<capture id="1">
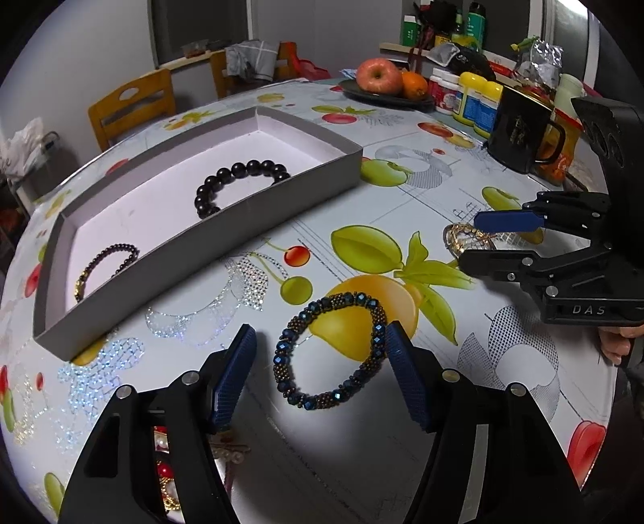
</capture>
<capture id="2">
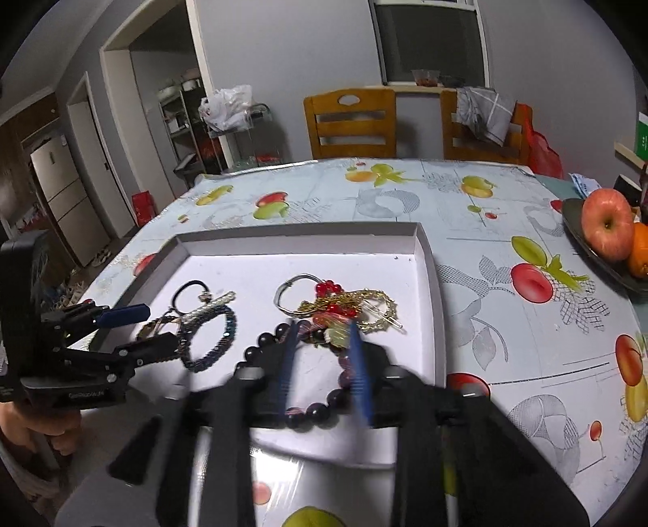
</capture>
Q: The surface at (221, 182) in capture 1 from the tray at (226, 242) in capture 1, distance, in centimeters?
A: The straight-line distance between the surface at (221, 182) in capture 1 and the tray at (226, 242) in capture 1 is 9.2 cm.
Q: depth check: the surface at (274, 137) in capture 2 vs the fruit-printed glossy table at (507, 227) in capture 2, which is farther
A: Seen from the camera, of the surface at (274, 137) in capture 2 and the fruit-printed glossy table at (507, 227) in capture 2 the further one is the surface at (274, 137) in capture 2.
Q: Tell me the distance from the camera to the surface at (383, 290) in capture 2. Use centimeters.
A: From the lens, the surface at (383, 290) in capture 2 is about 20.3 cm away.
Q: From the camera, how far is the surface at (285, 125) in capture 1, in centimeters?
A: The camera depth at the surface at (285, 125) in capture 1 is 24.9 cm.
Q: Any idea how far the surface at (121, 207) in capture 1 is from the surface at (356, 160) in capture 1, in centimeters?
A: The surface at (121, 207) in capture 1 and the surface at (356, 160) in capture 1 are 25.2 cm apart.
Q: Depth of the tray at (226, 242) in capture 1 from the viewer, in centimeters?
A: By my estimate, the tray at (226, 242) in capture 1 is 15.4 cm from the camera.
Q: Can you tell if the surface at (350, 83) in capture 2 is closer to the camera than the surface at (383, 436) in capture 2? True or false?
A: False.
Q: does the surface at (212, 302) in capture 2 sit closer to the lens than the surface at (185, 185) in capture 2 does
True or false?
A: True.
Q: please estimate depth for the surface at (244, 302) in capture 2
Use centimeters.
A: The camera sees the surface at (244, 302) in capture 2 at a depth of 22.3 cm.
